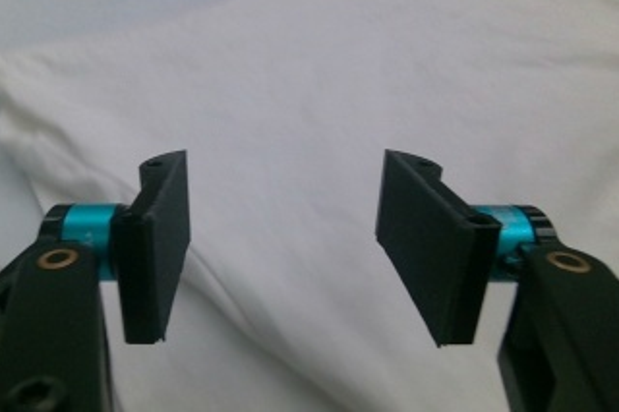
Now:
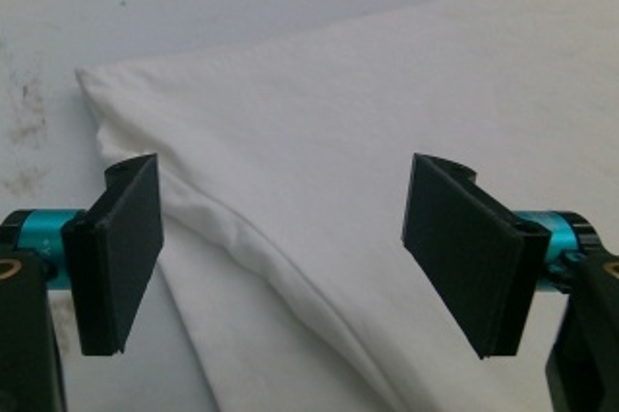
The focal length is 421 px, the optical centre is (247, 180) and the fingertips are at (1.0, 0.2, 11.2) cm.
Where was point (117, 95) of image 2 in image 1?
[13, 81]
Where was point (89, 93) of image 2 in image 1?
out of view
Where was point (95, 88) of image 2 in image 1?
out of view
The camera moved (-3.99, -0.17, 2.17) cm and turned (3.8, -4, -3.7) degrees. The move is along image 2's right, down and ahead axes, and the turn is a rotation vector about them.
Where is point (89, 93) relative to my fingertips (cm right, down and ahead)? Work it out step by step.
Same point in image 1: out of view, so can't triangulate
Depth ≈ 22.7 cm
Right of the camera = (x − centre x) × depth / focal length = (89 − 247) × 22.7 / 421 = -8.5 cm
Down from the camera = (y − centre y) × depth / focal length = (93 − 180) × 22.7 / 421 = -4.7 cm
From the fingertips = (right, down, depth) − fingertips = (-8.5, -4.7, 22.7) − (1.0, 0.2, 11.2) = (-9.5, -4.9, 11.5) cm
Between the fingers? no
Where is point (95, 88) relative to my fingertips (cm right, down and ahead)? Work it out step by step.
Same point in image 1: out of view, so can't triangulate
Depth ≈ 23.0 cm
Right of the camera = (x − centre x) × depth / focal length = (95 − 247) × 23.0 / 421 = -8.3 cm
Down from the camera = (y − centre y) × depth / focal length = (88 − 180) × 23.0 / 421 = -5.0 cm
From the fingertips = (right, down, depth) − fingertips = (-8.3, -5.0, 23.0) − (1.0, 0.2, 11.2) = (-9.3, -5.2, 11.8) cm
Between the fingers? no
